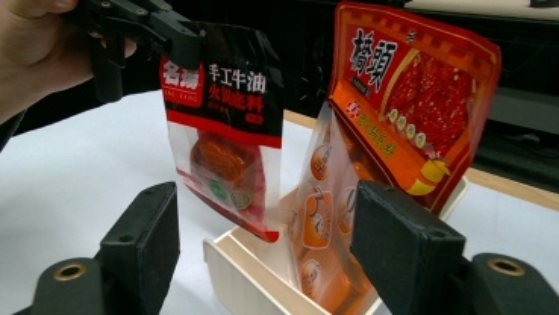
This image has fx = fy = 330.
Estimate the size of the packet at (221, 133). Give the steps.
Real span ≈ 13.6 cm
Edges: (221, 24), (221, 212)
Span in pixels = 212 - 24 = 188 px
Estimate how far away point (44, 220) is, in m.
0.409
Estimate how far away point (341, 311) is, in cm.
25.1
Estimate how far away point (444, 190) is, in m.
0.165
